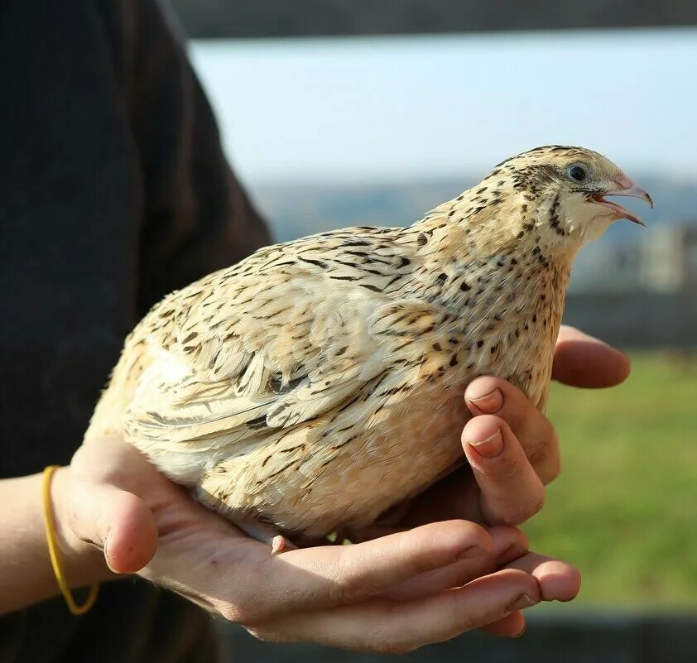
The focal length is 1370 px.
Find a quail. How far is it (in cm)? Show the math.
Location: (359, 348)
Endpoints: (156, 464), (645, 191)
Size in the image = √((645 − 156)² + (464 − 191)²) = 560 px
Actual size ≈ 17.8 cm
Distance = focal length × actual size ÷ size in the image = 1370 × 17.8 ÷ 560 = 43.5 cm
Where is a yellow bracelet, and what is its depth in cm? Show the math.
Location: (57, 553)
Endpoints: (44, 470), (79, 614)
Size in the image = √((79 − 44)² + (614 − 470)²) = 148 px
Actual size ≈ 4.9 cm
Distance = focal length × actual size ÷ size in the image = 1370 × 4.9 ÷ 148 = 45.4 cm
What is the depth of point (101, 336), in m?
0.538
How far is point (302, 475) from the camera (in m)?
0.427
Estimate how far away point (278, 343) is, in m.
0.430
